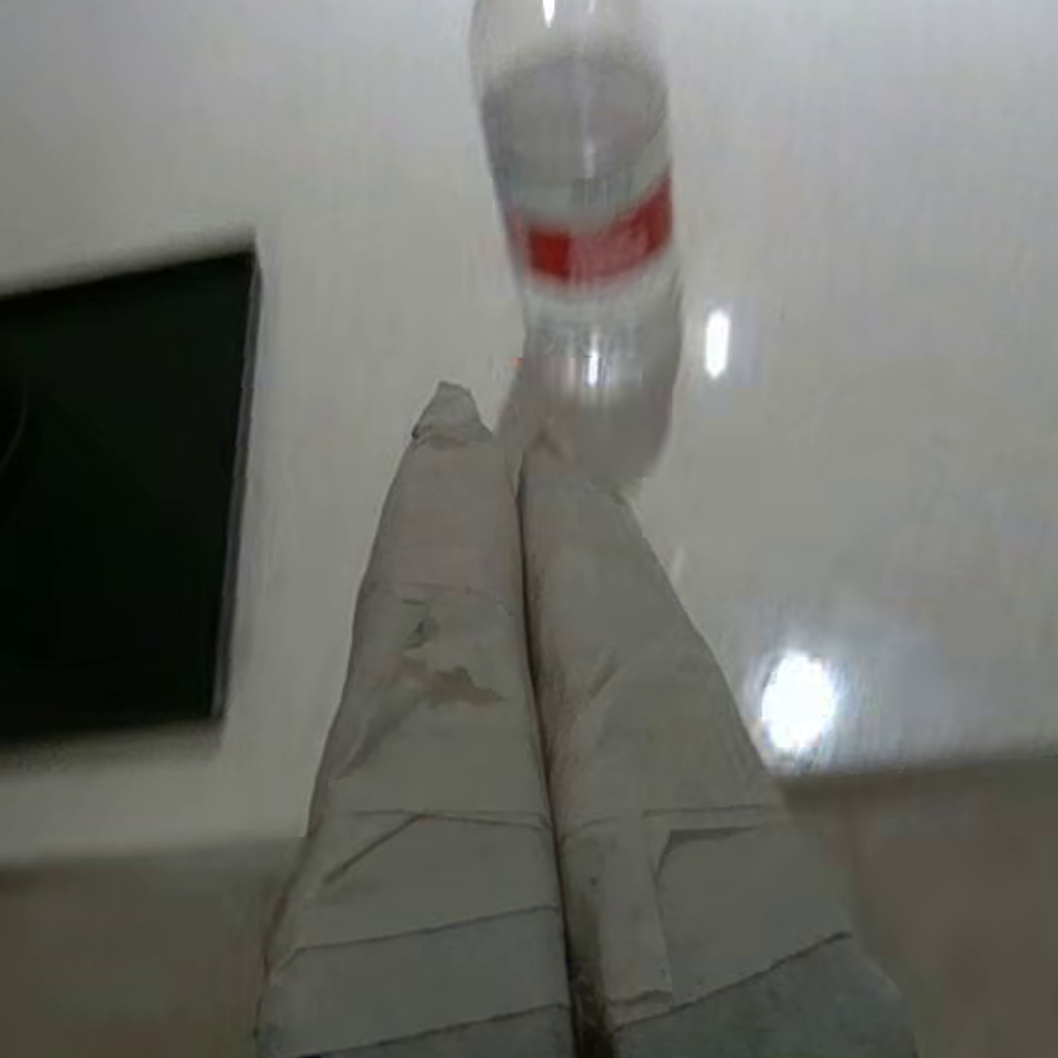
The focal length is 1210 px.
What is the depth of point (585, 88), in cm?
37.0
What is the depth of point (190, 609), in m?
0.466
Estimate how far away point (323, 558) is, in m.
0.471
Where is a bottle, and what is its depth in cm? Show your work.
Location: (564, 62)
Edge pixels: (482, 126), (665, 95)
Apparent size = √((665 - 482)² + (126 - 95)²) = 186 px
Physical size ≈ 5.9 cm
Depth = focal length × physical size / apparent size = 1210 × 5.9 / 186 = 38.4 cm
